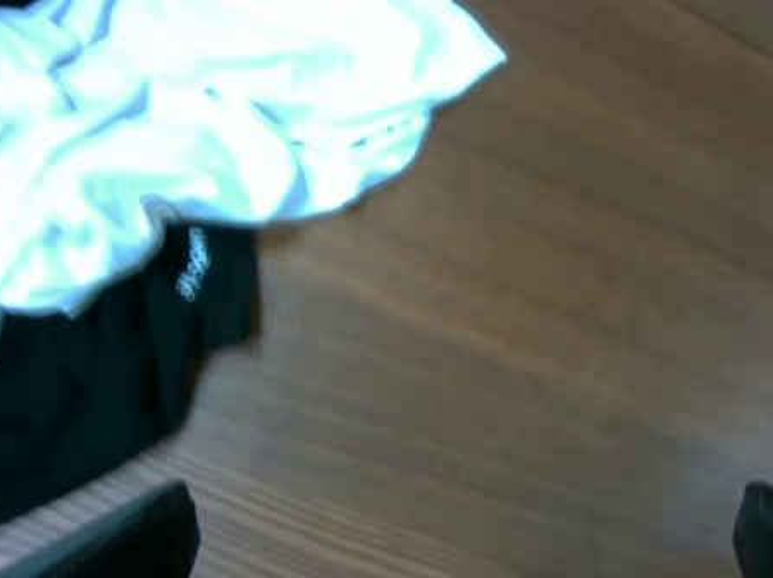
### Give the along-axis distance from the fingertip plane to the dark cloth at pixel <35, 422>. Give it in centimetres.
16.0 cm.

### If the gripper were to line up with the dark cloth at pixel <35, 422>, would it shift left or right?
Left.

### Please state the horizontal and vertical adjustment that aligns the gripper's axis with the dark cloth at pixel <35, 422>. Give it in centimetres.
Left by 22.5 cm / down by 10.5 cm.

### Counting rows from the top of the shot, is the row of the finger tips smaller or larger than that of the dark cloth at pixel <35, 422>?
Larger.

